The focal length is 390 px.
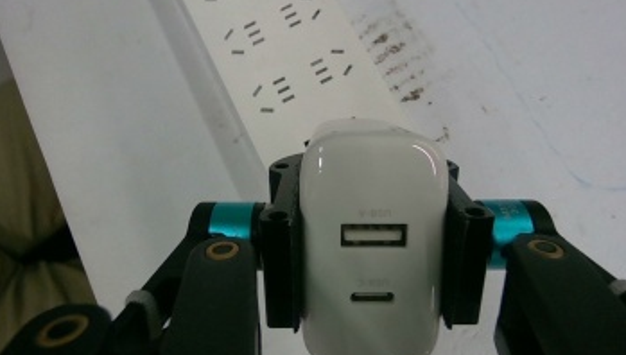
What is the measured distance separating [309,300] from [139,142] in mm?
212

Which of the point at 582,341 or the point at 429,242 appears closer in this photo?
the point at 582,341

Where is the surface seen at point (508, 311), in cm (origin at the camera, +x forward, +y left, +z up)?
(7.2, -3.6, -2.5)

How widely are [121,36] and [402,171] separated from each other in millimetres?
263

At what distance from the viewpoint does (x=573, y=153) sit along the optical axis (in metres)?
0.242

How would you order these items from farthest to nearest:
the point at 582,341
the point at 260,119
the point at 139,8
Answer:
the point at 139,8 → the point at 260,119 → the point at 582,341

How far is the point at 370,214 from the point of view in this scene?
0.082m

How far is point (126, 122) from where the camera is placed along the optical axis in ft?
0.856

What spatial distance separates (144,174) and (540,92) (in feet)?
0.866

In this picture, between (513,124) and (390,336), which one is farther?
(513,124)

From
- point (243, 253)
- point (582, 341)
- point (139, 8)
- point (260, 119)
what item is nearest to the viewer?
point (582, 341)

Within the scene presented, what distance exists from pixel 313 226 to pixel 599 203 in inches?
9.20

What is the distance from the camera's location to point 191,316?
0.056m

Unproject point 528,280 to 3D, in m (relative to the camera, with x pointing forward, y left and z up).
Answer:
(0.064, -0.035, -0.017)

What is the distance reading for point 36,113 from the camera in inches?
10.45

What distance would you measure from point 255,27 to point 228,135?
0.230 feet

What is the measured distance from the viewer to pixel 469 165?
24.4 cm

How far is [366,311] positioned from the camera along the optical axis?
0.282 ft

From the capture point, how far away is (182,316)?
0.056m

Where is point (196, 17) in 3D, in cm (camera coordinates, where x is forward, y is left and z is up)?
(24.0, 7.3, 10.0)

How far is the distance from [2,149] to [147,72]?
305mm

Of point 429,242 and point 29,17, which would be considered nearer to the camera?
point 429,242

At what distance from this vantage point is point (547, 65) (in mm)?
252
